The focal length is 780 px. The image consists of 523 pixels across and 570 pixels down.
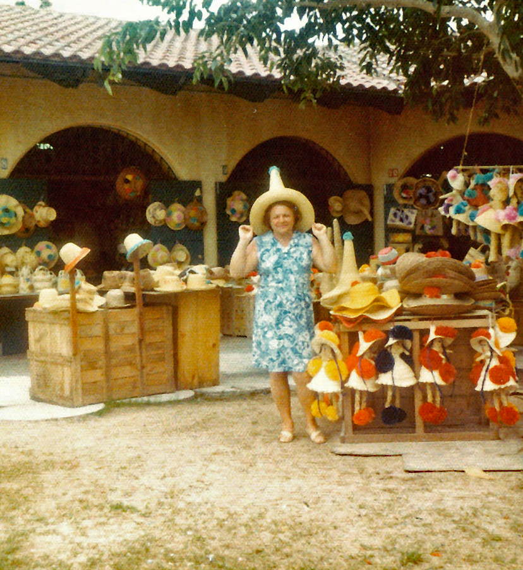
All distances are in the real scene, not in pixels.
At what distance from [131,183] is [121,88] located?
1222 mm

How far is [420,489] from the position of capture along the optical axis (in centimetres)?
391

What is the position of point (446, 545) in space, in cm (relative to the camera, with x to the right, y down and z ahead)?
(76, 107, 320)

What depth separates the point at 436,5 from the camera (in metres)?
5.93

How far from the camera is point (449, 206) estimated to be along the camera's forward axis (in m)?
6.59

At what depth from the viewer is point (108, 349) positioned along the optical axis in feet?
19.8

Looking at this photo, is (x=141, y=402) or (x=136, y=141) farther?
(x=136, y=141)

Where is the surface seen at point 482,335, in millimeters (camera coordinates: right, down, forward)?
(1293, 295, 4555)

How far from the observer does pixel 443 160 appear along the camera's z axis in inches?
506

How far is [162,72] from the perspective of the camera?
30.0 feet

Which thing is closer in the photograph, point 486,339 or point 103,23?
point 486,339

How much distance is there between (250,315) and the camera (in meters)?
9.77

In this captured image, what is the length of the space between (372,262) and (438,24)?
233 centimetres

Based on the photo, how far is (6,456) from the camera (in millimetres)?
4715

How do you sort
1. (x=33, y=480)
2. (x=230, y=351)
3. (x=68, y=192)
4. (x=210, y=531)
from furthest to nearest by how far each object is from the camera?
(x=68, y=192), (x=230, y=351), (x=33, y=480), (x=210, y=531)

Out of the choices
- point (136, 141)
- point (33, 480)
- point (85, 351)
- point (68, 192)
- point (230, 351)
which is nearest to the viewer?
point (33, 480)

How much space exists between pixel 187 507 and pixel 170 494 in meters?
0.23

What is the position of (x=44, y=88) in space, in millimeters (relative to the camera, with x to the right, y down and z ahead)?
(-2665, -2421, 9578)

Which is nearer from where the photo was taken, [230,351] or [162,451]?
[162,451]

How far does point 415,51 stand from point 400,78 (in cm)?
374

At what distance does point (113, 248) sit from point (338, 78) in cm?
754

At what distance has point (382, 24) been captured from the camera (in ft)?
23.9

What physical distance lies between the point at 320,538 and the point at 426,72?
5.59 m
